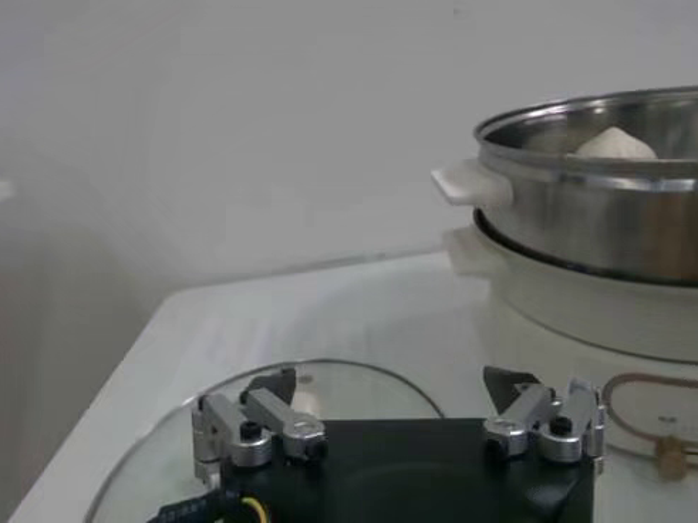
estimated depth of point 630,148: 40 centimeters
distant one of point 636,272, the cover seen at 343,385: The cover seen at 343,385
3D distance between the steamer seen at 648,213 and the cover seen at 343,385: 30 centimeters
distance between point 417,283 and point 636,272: 37 centimeters
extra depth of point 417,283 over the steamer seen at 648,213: 38 centimeters
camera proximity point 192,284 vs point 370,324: Point 370,324
